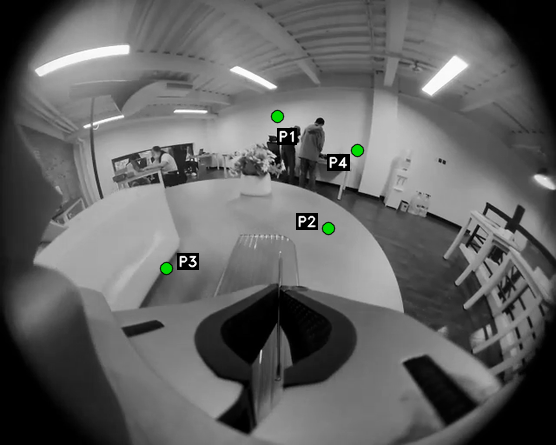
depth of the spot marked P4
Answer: The camera is 114.3 inches from the spot marked P4.
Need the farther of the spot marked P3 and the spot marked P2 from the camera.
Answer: I'd go with the spot marked P2.
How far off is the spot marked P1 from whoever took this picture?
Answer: I'd say 131.0 inches.
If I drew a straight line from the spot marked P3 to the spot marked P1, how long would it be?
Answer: I'd say 177.5 inches.
